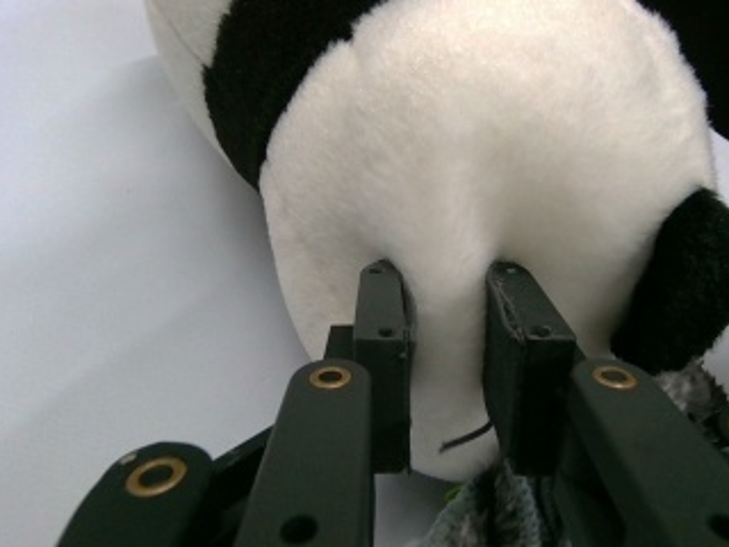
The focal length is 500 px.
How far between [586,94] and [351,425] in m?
0.092

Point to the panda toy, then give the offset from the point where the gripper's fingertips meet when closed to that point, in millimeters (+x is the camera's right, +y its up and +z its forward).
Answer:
[463,172], offset (2, 28, -15)

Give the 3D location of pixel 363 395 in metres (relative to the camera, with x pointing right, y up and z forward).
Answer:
(0.000, -0.017, 0.069)

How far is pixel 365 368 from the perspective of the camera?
7.4cm

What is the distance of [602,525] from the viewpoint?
0.064 m

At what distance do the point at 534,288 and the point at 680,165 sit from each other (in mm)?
62

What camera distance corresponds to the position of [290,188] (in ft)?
0.384

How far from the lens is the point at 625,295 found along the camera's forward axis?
0.419 ft

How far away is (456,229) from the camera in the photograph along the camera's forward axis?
9.4 centimetres

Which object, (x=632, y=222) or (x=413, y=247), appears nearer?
(x=413, y=247)

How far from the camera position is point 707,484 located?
0.050 meters

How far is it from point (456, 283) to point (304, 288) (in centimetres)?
5.2

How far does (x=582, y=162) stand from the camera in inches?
4.46

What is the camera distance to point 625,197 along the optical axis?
0.117m

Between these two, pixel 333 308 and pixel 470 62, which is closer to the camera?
pixel 470 62

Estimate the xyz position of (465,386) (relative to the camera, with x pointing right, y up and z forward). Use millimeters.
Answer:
(24, -26, 114)

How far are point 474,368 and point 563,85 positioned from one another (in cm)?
6.7

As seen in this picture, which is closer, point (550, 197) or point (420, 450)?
point (550, 197)
